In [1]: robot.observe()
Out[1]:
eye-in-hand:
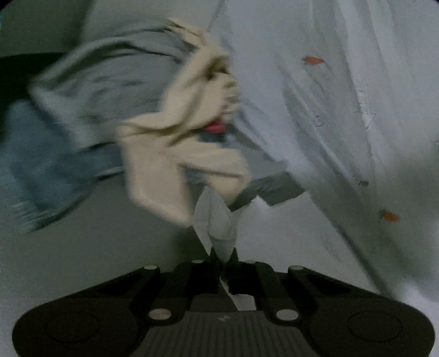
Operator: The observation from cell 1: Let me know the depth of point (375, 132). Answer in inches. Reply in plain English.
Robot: Roughly 15.6 inches.
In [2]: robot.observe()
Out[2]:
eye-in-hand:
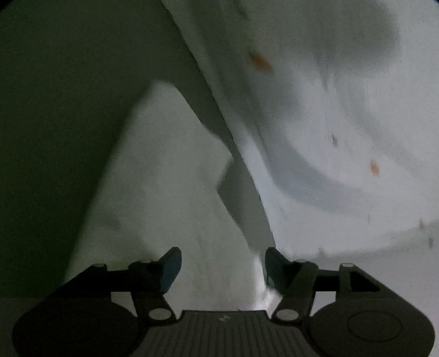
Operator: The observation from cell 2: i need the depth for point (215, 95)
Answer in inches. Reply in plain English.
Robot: Its depth is about 18.0 inches.
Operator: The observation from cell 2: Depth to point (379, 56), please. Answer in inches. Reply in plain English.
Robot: Approximately 10.9 inches.
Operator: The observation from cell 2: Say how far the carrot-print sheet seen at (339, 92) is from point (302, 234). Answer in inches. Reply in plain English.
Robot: About 21.2 inches apart.
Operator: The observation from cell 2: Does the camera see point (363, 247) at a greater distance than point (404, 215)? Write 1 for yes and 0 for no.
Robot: 1
